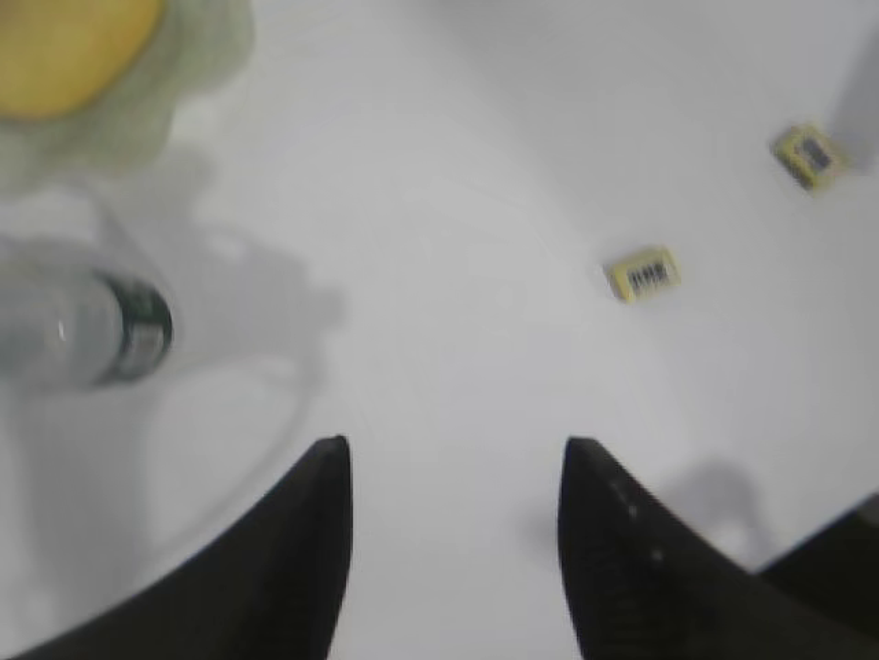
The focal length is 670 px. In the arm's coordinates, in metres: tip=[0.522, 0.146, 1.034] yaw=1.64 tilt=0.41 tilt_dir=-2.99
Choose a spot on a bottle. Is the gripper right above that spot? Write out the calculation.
Bottle: pixel (77, 329)
Where the gripper would land: (462, 381)
Error right in the image ≈ -0.152 m
Error up in the image ≈ 0.028 m
Image right, in the arm's axes = (cos(yaw), sin(yaw)) = (cos(1.64), sin(1.64)) = (-0.069, 0.998)
Image up, in the arm's axes = (-sin(yaw), cos(yaw)) = (-0.998, -0.069)
Move = error right · image right + error up · image up = -0.152 · (-0.069, 0.998) + 0.028 · (-0.998, -0.069) = (-0.017, -0.154) m
Goal = tip + move = (0.522, 0.146) + (-0.017, -0.154) = (0.505, -0.008) m
Length of the move = √((-0.017)² + (-0.154)²) = 0.155 m
Lined up (within 0.02 m)? 0.155 ≥ 0.02, so no
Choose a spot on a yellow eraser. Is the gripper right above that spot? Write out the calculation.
Yellow eraser: pixel (648, 271)
Where the gripper would land: (462, 381)
Error right in the image ≈ 0.100 m
Error up in the image ≈ 0.060 m
Image right, in the arm's axes = (cos(yaw), sin(yaw)) = (cos(1.64), sin(1.64)) = (-0.069, 0.998)
Image up, in the arm's axes = (-sin(yaw), cos(yaw)) = (-0.998, -0.069)
Move = error right · image right + error up · image up = 0.100 · (-0.069, 0.998) + 0.060 · (-0.998, -0.069) = (-0.067, 0.096) m
Goal = tip + move = (0.522, 0.146) + (-0.067, 0.096) = (0.455, 0.242) m
Length of the move = √((-0.067)² + 0.096²) = 0.117 m
Lined up (within 0.02 m)? 0.117 ≥ 0.02, so no
